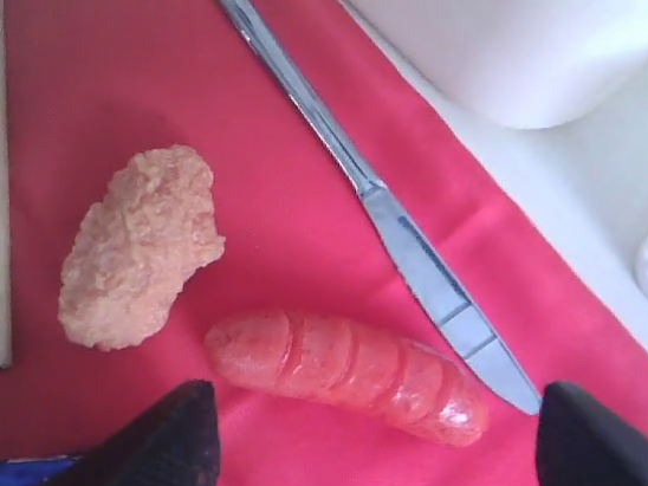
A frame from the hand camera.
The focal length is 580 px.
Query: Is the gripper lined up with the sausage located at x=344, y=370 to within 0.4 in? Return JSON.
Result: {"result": false}
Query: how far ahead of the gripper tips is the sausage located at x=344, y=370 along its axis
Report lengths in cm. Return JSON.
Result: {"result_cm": 5.5}
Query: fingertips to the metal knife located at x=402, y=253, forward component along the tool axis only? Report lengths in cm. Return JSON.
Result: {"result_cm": 10.1}
